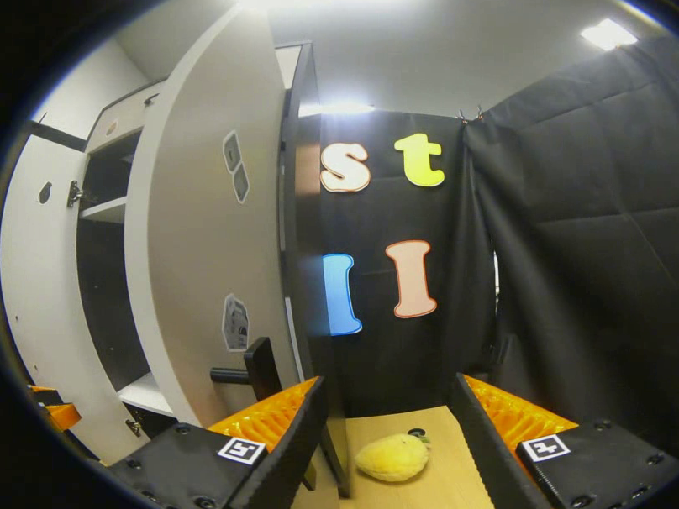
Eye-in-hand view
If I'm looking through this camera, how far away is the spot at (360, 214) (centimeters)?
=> Approximately 93.2 cm.
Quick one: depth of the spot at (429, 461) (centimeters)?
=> It's about 47.7 cm away.
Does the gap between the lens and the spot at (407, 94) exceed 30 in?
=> Yes.
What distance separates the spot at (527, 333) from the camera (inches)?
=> It's roughly 26.7 in from the lens.
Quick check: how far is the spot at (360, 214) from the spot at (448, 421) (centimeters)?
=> Roughly 86.7 cm.
